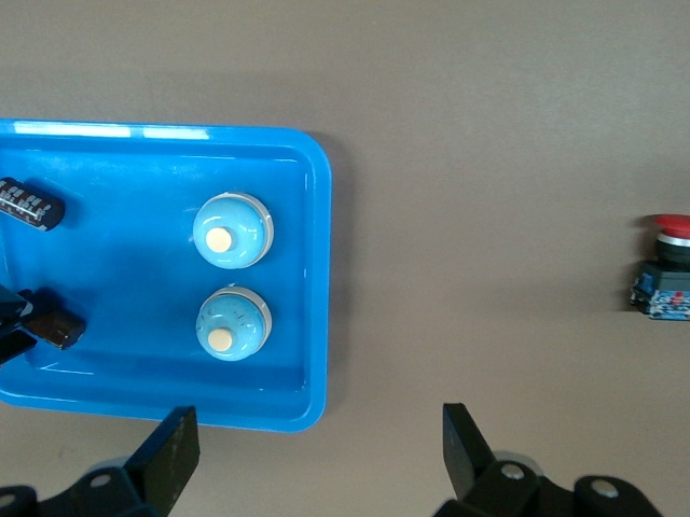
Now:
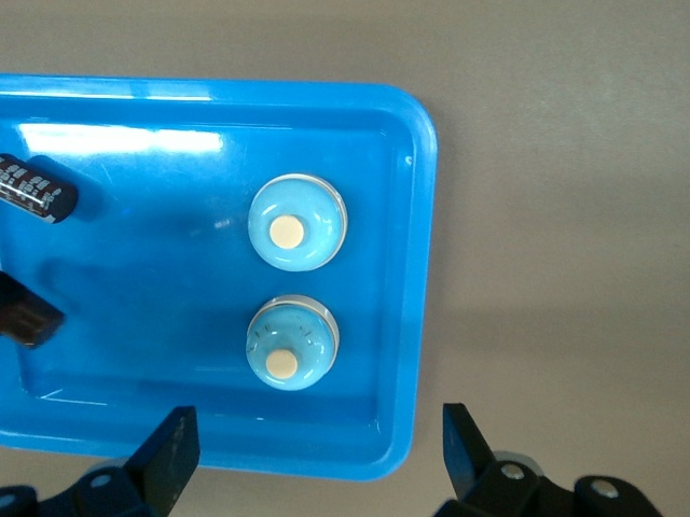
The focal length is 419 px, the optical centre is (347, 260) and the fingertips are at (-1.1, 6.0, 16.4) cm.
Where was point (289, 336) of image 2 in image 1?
[226, 319]
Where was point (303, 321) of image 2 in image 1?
[237, 307]
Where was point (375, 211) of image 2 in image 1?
[293, 221]
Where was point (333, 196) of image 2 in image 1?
[258, 210]
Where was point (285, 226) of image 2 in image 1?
[217, 236]
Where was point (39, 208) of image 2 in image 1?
[34, 220]
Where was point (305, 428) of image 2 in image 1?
[246, 391]
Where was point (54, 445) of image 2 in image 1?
[52, 404]
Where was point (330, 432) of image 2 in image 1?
[265, 395]
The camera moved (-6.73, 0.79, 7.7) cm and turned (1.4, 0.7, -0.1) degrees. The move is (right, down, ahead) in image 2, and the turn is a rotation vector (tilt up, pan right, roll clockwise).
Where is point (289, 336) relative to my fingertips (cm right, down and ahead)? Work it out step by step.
In image 1: (226, 319)
Lens distortion: small
Corrected for the turn = (226, 319) rotated by (-1.4, -0.7, 0.1) degrees = (220, 329)
Parallax in x = 220 - 289 = -69 px
Pixels from centre = 220 - 347 = -127 px
Depth = (focal length × move right - pixels from centre × move ahead) / parallax = (419 × (-6.73) - (-127) × 7.7) / (-69) = (-2819.87 - (-977.9)) / (-69) = -1841.97 / (-69) = 26.7 cm
Right of the camera = (x - centre x) × depth / focal length = (289 - 347) × 26.7 / 419 = -3.7 cm
Down from the camera = (y - centre y) × depth / focal length = (336 - 260) × 26.7 / 419 = 4.8 cm
Offset = (right, down, depth) - fingertips = (-3.7, 4.8, 26.7) - (-1.1, 6.0, 16.4) = (-2.6, -1.2, 10.3) cm
Between the fingers? no
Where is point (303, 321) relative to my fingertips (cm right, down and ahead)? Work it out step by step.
In image 1: (237, 307)
Lens distortion: small
Corrected for the turn = (237, 307) rotated by (-1.4, -0.7, 0.1) degrees = (231, 317)
Parallax in x = 231 - 303 = -72 px
Pixels from centre = 231 - 347 = -116 px
Depth = (focal length × move right - pixels from centre × move ahead) / parallax = (419 × (-6.73) - (-116) × 7.7) / (-72) = (-2819.87 - (-893.2)) / (-72) = -1926.67 / (-72) = 26.8 cm
Right of the camera = (x - centre x) × depth / focal length = (303 - 347) × 26.8 / 419 = -2.8 cm
Down from the camera = (y - centre y) × depth / focal length = (321 - 260) × 26.8 / 419 = 3.9 cm
Offset = (right, down, depth) - fingertips = (-2.8, 3.9, 26.8) - (-1.1, 6.0, 16.4) = (-1.7, -2.1, 10.4) cm
Between the fingers? no
